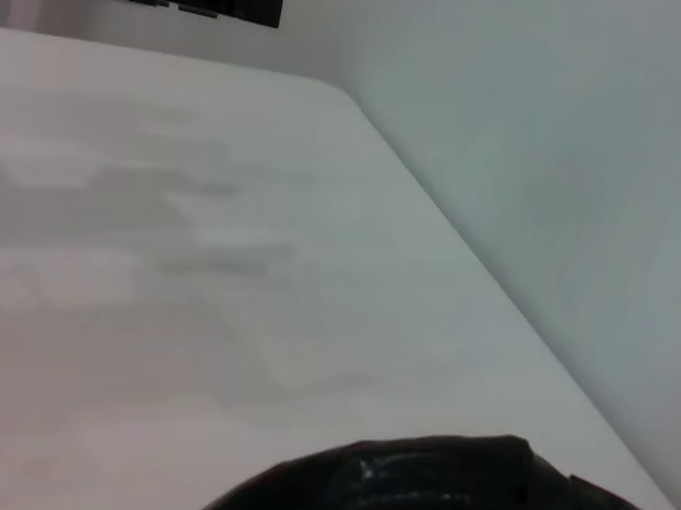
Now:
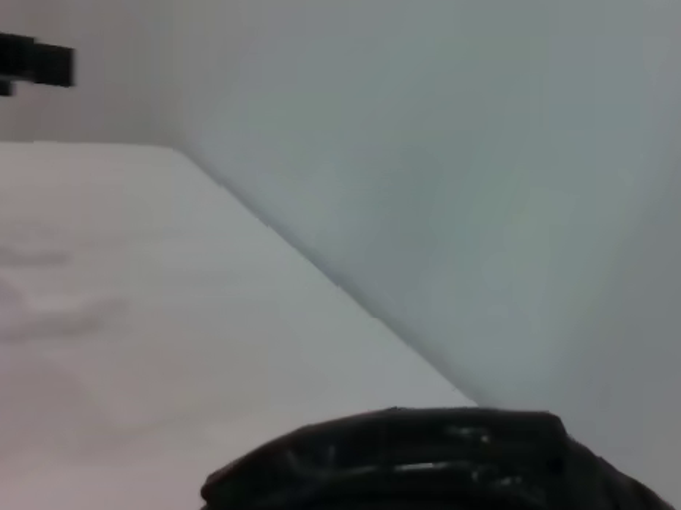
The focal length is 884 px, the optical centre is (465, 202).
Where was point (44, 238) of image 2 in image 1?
[218, 167]
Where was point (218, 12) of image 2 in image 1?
out of view
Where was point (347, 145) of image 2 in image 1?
[519, 125]
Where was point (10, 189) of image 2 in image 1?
[193, 111]
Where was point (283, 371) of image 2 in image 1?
[423, 347]
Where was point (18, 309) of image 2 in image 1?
[188, 239]
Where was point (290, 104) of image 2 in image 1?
[468, 70]
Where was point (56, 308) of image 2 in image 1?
[222, 243]
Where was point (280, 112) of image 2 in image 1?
[456, 76]
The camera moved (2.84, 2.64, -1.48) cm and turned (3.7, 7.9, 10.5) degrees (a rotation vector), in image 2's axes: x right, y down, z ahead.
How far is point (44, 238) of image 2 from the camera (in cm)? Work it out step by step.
Match in image 1: (218, 167)
Lens distortion: small
Without the rotation = (218, 167) rotated by (-3.7, -7.9, -10.5) degrees = (84, 283)
Disparity in y = 283 - 238 = 45 px
Pixels from centre = 283 - 202 = 81 px
Depth = (focal length × move down - pixels from centre × move ahead) / disparity = (884 × 2.64 - 81 × (-1.48)) / 45 = (2333.76 - (-119.88)) / 45 = 2453.64 / 45 = 54.5 cm
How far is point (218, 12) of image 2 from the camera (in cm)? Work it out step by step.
Match in image 1: out of view, so can't triangulate
Estimated depth ≈ 68.2 cm
